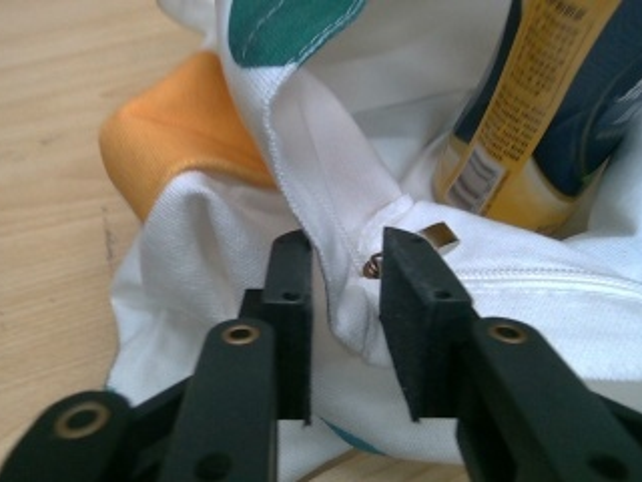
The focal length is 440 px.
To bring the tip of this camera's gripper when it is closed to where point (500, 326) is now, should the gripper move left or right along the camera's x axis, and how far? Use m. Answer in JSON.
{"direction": "right", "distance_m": 0.025}

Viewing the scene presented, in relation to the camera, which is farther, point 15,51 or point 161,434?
point 15,51

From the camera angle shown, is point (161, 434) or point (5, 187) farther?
point (5, 187)

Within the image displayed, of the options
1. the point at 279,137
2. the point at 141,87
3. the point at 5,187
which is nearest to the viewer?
the point at 279,137

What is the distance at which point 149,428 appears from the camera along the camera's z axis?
62mm

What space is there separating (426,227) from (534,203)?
0.064m

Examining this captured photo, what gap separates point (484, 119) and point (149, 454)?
14.8 centimetres

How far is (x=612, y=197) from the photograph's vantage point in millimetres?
145

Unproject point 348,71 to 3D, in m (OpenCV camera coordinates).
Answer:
(0.013, -0.083, 0.215)

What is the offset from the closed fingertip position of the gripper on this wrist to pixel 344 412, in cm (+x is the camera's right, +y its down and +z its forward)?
(0.2, 3.8, 0.2)

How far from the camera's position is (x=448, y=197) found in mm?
187

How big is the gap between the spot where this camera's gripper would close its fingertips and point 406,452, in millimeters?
52

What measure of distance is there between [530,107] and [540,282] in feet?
0.224

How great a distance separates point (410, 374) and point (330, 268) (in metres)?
0.027

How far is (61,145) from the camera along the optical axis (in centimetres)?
21.3

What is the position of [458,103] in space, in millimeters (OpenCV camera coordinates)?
(68, -69, 221)

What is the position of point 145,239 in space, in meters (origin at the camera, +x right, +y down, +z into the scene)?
(-0.049, 0.000, 0.119)

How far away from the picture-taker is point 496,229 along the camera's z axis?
137 millimetres

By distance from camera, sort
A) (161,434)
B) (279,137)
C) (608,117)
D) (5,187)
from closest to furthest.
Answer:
(161,434) → (279,137) → (608,117) → (5,187)

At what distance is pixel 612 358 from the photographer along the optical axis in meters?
0.087

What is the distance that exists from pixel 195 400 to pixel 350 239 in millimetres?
63

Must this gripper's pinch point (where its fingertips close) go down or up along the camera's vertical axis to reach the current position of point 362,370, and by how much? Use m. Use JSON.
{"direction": "down", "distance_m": 0.021}

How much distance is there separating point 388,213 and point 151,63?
0.648ft

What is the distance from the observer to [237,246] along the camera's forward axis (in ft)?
0.349

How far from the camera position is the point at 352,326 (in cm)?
9.2

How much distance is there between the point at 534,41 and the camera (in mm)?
128

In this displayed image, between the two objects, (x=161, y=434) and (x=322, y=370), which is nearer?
(x=161, y=434)
